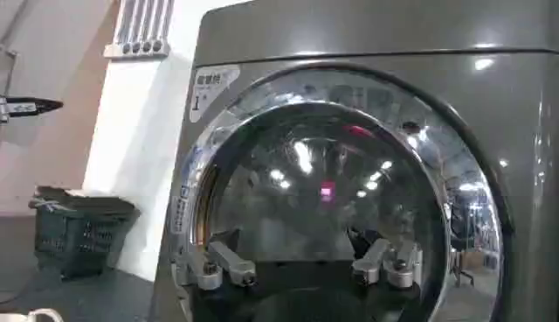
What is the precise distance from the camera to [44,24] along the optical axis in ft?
3.687

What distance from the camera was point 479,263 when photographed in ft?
1.178

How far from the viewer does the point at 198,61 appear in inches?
25.04

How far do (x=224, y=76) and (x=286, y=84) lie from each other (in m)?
0.155

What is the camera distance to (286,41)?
54.4 centimetres

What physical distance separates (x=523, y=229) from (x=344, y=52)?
0.358 meters

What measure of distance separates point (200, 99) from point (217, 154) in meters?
0.149

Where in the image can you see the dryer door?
[323,176]

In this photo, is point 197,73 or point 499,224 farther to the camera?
point 197,73

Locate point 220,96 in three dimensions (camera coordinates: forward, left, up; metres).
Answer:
(0.598, 0.129, 0.144)

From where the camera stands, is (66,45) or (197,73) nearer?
(197,73)

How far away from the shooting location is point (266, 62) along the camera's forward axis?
0.559 m

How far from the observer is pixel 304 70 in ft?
1.686

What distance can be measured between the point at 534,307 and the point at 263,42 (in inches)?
22.75

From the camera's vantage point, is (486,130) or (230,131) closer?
(486,130)

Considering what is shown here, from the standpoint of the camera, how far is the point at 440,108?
41.2cm

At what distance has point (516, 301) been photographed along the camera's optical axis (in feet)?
1.137

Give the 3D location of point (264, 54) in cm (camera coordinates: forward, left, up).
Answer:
(56.3, 3.7, 21.8)
